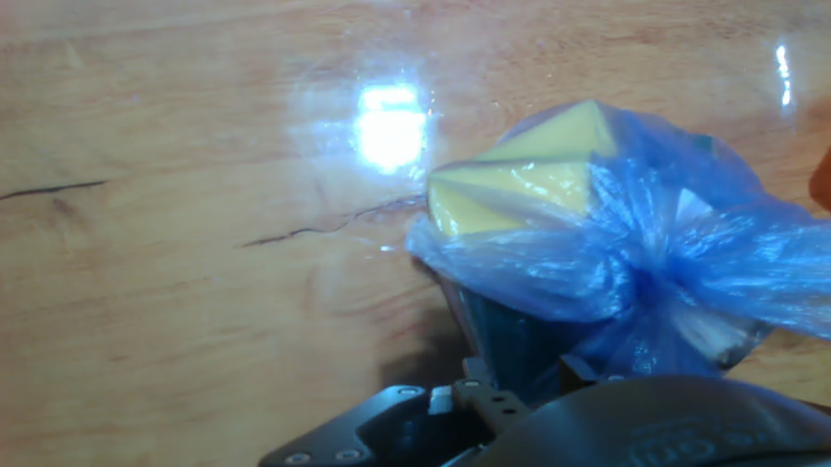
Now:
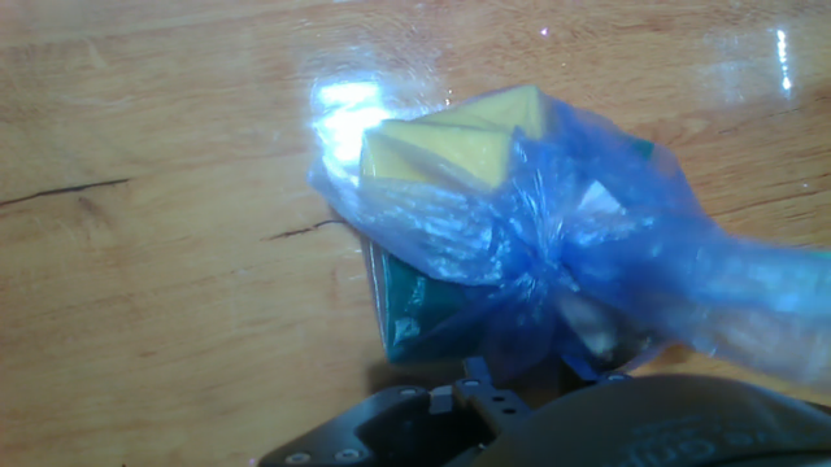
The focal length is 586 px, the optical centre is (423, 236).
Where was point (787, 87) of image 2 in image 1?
[785, 103]
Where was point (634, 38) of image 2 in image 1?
[623, 50]
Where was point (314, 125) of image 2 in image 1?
[294, 131]
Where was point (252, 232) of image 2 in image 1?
[227, 238]
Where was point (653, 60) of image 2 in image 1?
[642, 73]
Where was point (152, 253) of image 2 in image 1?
[126, 257]
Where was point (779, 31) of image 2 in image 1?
[778, 46]
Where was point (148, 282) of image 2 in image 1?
[121, 285]
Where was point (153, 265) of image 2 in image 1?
[127, 269]
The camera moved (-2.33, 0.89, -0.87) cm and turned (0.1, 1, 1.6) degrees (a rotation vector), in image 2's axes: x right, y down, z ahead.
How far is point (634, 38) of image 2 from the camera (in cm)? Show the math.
Same point in image 1: (623, 50)
Lens distortion: small
Corrected for the turn = (623, 50) rotated by (-0.1, -1, -1.6) degrees = (606, 47)
Parallax in x = 606 - 634 = -28 px
Pixels from centre = 606 - 423 = 183 px
Depth = (focal length · move right - pixels from centre · move ahead) / parallax = (586 · (-2.33) - 183 · (-0.87)) / (-28) = (-1365.38 - (-159.21)) / (-28) = -1206.17 / (-28) = 43.1 cm
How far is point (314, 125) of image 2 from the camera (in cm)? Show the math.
Same point in image 1: (294, 131)
Lens distortion: small
Corrected for the turn = (294, 131) rotated by (-0.1, -1, -1.6) degrees = (280, 135)
Parallax in x = 280 - 314 = -34 px
Pixels from centre = 280 - 423 = -143 px
Depth = (focal length · move right - pixels from centre · move ahead) / parallax = (586 · (-2.33) - (-143) · (-0.87)) / (-34) = (-1365.38 - 124.41) / (-34) = -1489.79 / (-34) = 43.8 cm
